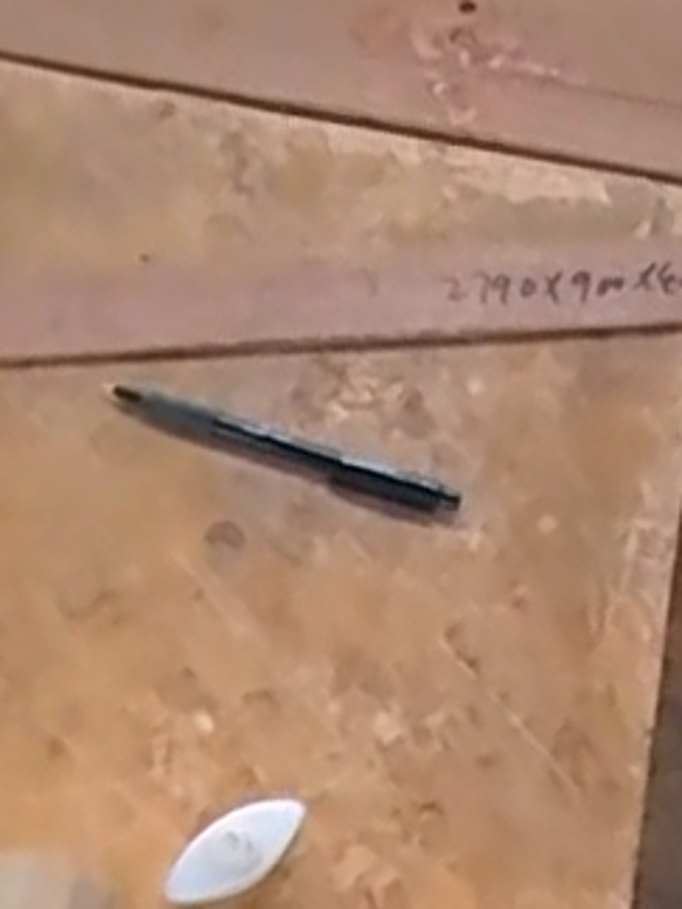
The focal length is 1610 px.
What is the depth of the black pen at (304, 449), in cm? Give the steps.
Edges: (109, 393), (460, 506)
Physical span parallel to the image plane ≈ 13.8 cm
Span in pixels = √((460 - 109)² + (506 - 393)²) = 369 px
Distance from the camera = focal length · physical span / span in pixels = 1610 · 13.8 / 369 = 60.2 cm
